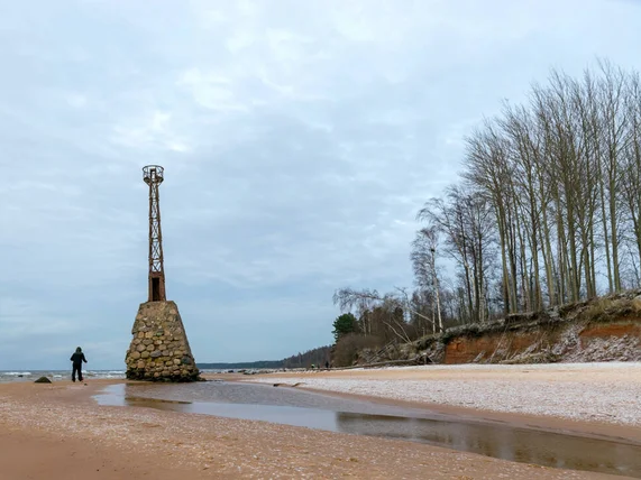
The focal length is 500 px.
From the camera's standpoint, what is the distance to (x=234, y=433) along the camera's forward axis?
7933mm

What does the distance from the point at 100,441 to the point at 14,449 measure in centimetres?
100

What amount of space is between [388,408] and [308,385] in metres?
9.99

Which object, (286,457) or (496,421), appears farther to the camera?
(496,421)

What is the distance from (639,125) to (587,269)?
8.70 m

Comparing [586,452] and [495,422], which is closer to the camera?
[586,452]

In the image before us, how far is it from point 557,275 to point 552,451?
121 ft

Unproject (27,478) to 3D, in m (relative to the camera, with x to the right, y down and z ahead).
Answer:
(-2.82, 2.30, 4.79)

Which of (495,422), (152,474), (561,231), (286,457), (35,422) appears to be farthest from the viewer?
(561,231)

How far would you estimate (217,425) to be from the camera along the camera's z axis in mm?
8981

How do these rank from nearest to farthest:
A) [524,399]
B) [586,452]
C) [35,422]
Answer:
[586,452]
[35,422]
[524,399]

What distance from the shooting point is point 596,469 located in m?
6.14

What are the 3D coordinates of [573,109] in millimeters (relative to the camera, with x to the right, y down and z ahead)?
(14817, -7671, 29353)

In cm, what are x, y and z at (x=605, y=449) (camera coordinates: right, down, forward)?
(421, 309, 739)

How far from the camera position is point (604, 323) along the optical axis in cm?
2367

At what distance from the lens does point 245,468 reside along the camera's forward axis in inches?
209

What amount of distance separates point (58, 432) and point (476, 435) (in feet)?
22.2

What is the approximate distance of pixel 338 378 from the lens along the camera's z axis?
25.0m

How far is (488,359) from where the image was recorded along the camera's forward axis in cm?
2890

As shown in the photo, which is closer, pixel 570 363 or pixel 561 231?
pixel 570 363

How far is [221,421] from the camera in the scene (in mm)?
9801

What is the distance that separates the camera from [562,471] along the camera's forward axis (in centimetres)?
590

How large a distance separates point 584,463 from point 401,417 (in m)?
5.14
